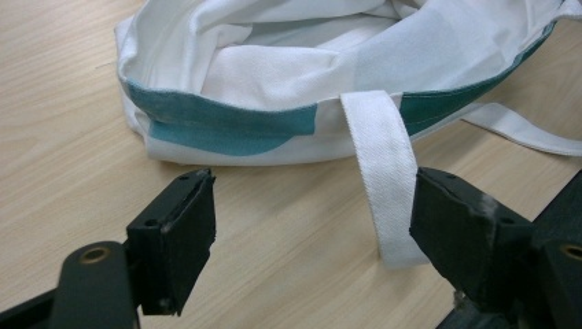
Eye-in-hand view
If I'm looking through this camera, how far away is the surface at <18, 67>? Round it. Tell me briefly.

Approximately 0.22 metres.

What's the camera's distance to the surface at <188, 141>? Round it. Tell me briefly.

I'd estimate 0.17 metres.

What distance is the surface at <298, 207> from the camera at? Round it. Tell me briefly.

Roughly 0.19 metres from the viewpoint.

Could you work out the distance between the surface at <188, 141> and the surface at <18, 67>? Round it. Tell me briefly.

I'd say 0.17 metres.

